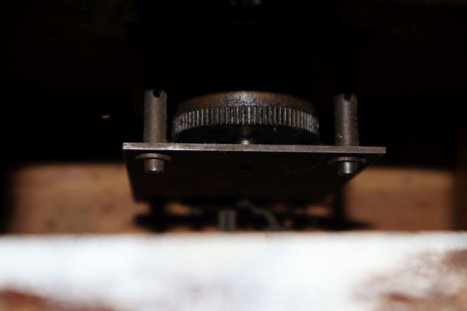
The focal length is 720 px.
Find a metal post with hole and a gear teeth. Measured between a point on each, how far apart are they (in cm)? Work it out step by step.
Metal post with hole: at (154, 128), depth: about 18.9 cm
Gear teeth: at (245, 117), depth: about 18.7 cm
Gap in the image plane: about 2.4 cm
Depth gap = 18.9 - 18.7 = 0.2 cm
Straight-line distance = sqrt(gap in the image plane^2 + depth gap^2) = sqrt(2.4^2 + 0.2^2) = 2.4 cm
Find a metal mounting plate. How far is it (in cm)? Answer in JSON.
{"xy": [242, 170], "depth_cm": 19.9}
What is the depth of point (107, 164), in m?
0.262
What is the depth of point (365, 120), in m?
0.266
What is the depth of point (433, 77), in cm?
22.3
